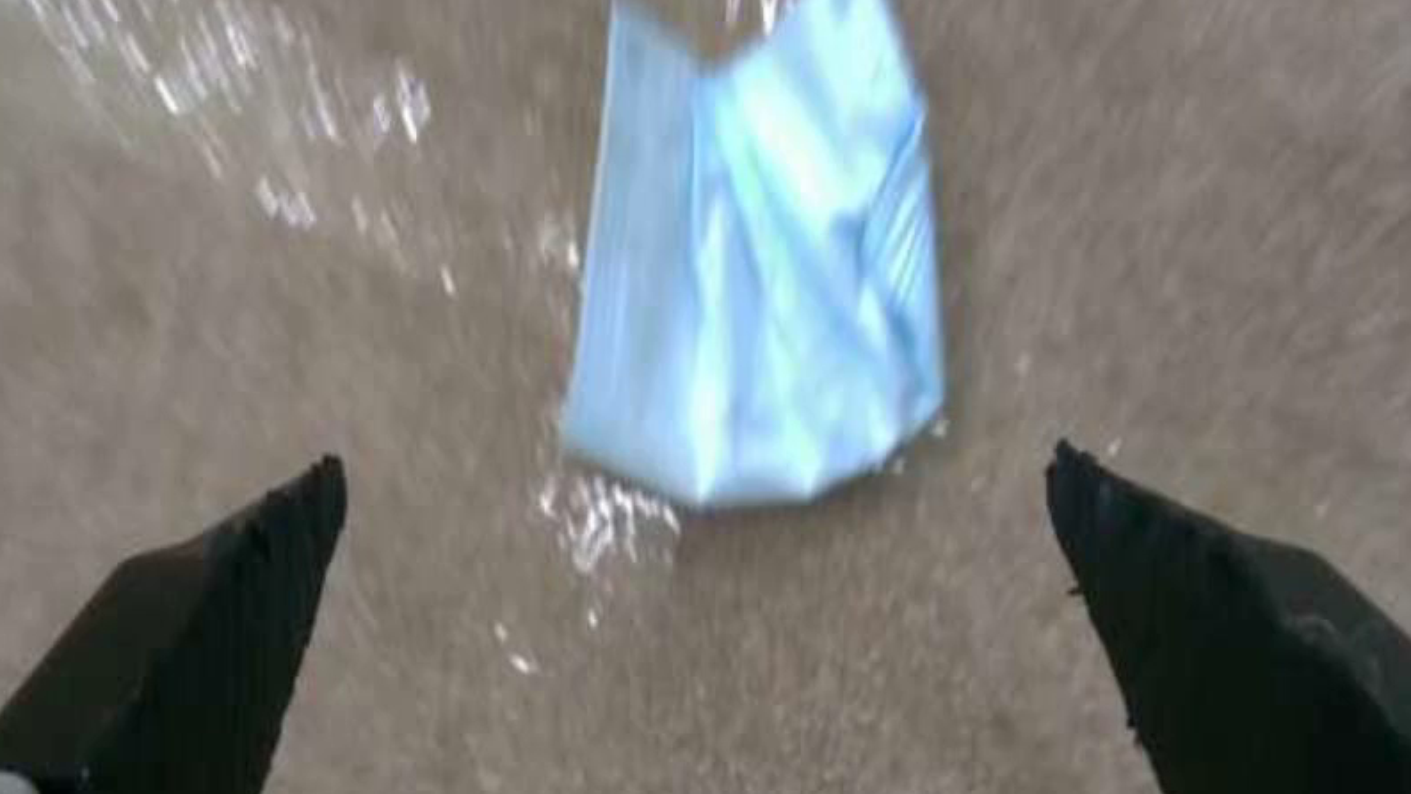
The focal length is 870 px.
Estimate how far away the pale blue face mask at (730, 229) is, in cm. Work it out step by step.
True span ≈ 8.5 cm
Edges: (589, 239), (932, 216)
Span in the image = sqrt((932 - 589)^2 + (239 - 216)^2) = 344 px
Distance = focal length * true span / span in the image = 870 * 8.5 / 344 = 21.5 cm
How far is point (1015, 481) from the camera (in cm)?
21.6
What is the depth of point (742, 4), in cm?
22.8
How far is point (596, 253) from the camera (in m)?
0.218
